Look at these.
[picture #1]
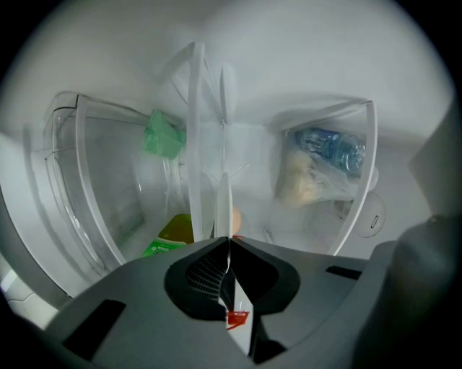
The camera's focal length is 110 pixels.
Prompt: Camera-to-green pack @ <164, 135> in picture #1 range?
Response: 218 millimeters

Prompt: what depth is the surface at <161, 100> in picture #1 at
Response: 140 millimeters

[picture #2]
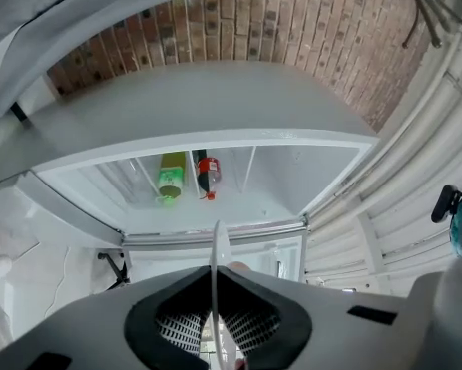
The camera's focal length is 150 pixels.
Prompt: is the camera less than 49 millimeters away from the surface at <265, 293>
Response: No

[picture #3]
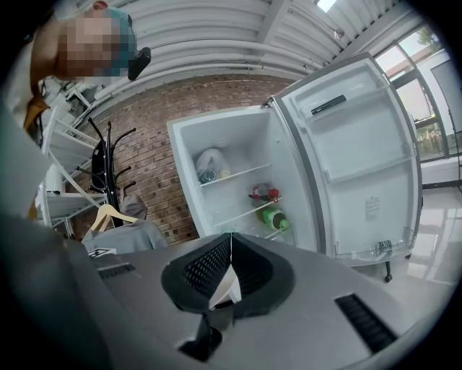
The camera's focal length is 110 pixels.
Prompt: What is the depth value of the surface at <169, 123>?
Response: 351 millimeters

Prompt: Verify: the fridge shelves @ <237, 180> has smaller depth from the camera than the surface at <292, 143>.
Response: No

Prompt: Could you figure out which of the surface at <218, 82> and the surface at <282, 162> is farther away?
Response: The surface at <218, 82>

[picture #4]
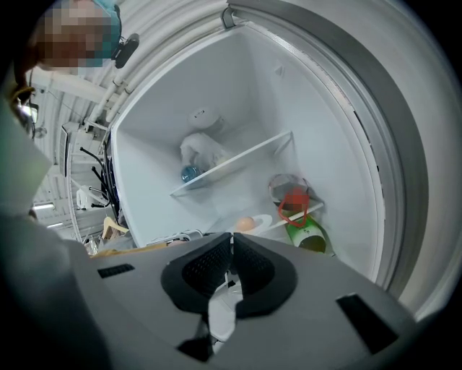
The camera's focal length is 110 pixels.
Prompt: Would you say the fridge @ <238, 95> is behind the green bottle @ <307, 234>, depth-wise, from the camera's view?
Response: Yes

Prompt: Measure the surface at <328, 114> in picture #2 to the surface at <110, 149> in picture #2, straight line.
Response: 429 millimeters

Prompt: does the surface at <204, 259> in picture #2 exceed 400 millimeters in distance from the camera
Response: Yes

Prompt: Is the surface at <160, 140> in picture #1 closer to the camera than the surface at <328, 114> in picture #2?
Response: Yes

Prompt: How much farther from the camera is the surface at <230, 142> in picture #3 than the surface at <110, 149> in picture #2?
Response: 427 millimeters

